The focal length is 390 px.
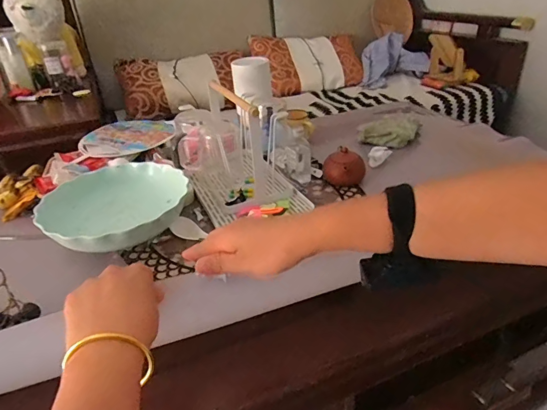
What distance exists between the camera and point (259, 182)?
0.760 m

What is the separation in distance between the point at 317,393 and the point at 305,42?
1598mm

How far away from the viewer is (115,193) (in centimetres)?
70.1

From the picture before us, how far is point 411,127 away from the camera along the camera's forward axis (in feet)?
3.248

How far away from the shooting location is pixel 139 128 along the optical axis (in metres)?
0.963

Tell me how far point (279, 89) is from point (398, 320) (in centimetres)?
136.8

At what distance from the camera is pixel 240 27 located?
1955 mm

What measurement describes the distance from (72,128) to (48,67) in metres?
0.397

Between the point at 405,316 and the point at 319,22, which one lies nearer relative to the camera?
the point at 405,316

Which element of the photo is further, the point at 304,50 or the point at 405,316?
the point at 304,50

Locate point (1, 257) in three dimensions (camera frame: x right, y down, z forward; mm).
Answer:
(-474, 91, 673)

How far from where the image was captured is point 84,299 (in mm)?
320

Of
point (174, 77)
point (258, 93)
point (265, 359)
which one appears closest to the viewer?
point (265, 359)

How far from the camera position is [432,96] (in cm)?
163.0

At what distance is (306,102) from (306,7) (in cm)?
75.7

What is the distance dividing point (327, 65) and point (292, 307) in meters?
1.502

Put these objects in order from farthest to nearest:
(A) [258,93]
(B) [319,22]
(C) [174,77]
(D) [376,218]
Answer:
1. (B) [319,22]
2. (C) [174,77]
3. (A) [258,93]
4. (D) [376,218]

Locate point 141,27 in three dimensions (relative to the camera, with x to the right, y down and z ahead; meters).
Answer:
(-0.620, -0.836, 1.819)

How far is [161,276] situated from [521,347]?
66.1 cm

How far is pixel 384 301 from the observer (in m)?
0.474

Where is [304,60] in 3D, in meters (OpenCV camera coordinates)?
(0.141, -0.656, 1.746)

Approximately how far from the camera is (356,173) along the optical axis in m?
0.767

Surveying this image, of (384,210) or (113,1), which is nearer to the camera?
(384,210)
